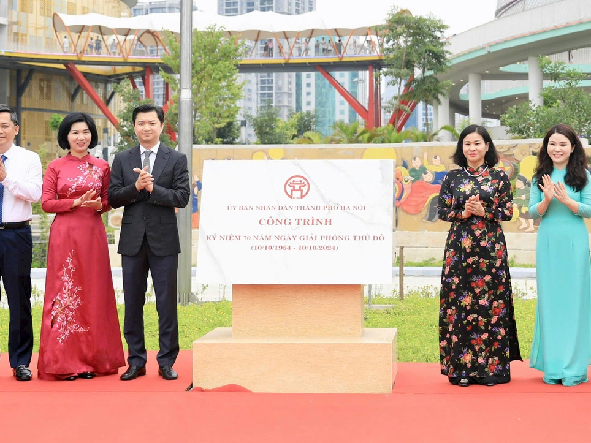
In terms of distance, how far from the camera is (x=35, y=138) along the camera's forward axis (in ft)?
150

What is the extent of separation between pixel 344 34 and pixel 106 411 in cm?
3699

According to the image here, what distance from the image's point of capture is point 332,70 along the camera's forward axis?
42568 millimetres

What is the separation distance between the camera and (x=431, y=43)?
2815cm

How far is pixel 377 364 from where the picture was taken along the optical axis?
15.5ft

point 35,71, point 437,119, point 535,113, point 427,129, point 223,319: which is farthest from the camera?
point 35,71

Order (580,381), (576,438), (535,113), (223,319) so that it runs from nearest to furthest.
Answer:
(576,438), (580,381), (223,319), (535,113)

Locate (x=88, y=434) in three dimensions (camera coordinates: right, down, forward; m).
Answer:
(-1.02, 1.05, 3.77)

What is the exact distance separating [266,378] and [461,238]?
1.56 meters

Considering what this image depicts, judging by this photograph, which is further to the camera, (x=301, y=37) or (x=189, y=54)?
(x=301, y=37)

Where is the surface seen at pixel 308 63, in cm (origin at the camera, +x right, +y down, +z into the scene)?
(72, -853, 4105)

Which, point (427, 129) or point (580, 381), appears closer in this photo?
point (580, 381)

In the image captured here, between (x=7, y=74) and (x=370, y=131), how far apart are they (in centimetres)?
2798

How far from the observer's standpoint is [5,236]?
5.16 meters

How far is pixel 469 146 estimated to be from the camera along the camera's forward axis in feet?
16.4

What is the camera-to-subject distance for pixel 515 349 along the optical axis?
16.4 feet

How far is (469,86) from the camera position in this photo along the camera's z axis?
3239 centimetres

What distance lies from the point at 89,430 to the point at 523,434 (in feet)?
7.08

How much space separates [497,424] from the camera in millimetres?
3850

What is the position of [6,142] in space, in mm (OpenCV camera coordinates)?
(-1997, -546, 5319)

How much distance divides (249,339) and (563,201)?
2213mm

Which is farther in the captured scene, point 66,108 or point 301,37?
point 66,108

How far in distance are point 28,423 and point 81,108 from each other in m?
47.2
